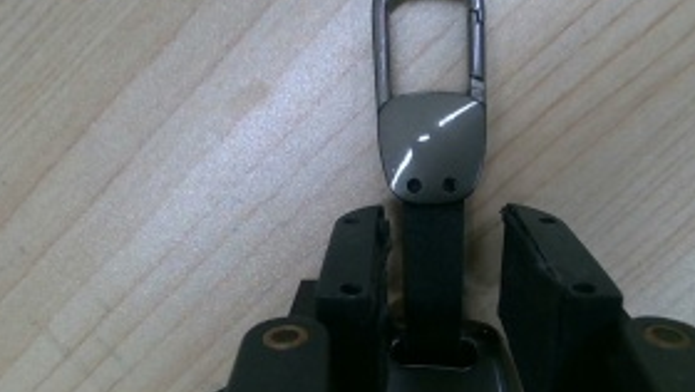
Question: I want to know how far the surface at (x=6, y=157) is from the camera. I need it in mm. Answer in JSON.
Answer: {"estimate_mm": 124}

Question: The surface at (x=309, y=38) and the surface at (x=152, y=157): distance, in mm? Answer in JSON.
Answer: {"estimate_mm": 42}

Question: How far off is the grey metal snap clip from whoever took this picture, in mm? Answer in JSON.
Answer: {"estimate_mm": 108}

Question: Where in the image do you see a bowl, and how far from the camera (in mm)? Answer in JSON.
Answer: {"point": null, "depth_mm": null}

